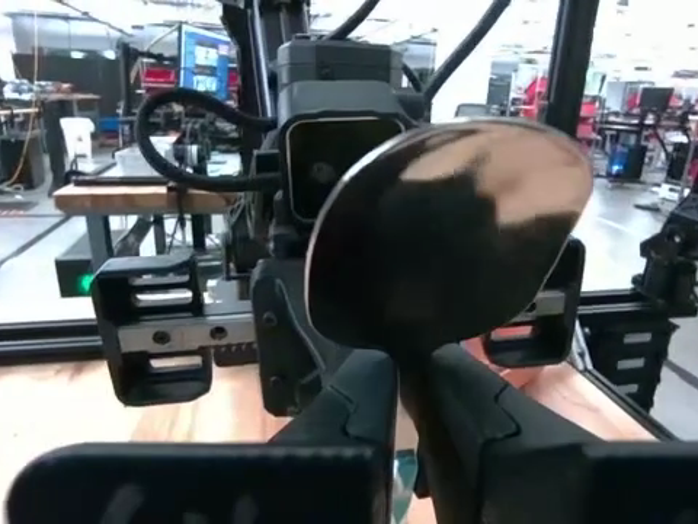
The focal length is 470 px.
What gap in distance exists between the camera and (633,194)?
16.904 feet

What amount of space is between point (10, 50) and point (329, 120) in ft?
18.999

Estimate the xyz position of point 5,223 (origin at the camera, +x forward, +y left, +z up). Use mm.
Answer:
(4047, 2910, 326)

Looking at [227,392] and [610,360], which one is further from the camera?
[610,360]

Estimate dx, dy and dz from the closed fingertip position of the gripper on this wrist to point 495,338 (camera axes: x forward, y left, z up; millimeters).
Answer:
(94, -50, -13)

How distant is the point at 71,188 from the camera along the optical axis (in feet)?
4.938

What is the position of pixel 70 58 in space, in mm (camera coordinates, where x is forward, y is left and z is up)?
(4580, 2670, 1946)

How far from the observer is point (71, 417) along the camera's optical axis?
445 mm

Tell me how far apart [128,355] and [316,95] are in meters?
0.120

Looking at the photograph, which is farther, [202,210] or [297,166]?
[202,210]

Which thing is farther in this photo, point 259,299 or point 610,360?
point 610,360

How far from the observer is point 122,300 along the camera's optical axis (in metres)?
0.173

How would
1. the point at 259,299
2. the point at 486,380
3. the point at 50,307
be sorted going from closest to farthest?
the point at 486,380 → the point at 259,299 → the point at 50,307

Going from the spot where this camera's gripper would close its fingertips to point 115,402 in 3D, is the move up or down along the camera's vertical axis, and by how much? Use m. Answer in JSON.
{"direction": "down", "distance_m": 0.118}

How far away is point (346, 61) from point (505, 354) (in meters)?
0.152

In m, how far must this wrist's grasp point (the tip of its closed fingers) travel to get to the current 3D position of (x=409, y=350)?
0.020

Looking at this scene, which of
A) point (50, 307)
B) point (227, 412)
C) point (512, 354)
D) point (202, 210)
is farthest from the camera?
point (202, 210)

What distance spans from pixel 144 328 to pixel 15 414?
387 mm

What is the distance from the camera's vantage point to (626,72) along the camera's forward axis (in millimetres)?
4795

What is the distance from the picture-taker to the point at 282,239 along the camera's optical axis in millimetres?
182

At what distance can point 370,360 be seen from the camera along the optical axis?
0.084m

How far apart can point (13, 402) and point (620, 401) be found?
24.15 inches

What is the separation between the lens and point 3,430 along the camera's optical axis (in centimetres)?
42.6

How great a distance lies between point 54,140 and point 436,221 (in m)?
5.712

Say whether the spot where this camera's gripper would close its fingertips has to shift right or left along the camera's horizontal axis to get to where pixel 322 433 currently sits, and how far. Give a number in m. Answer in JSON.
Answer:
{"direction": "left", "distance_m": 0.017}

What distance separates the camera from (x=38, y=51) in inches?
177.31

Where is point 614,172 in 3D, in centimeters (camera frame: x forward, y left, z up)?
(533.1, -307.1, 103.4)
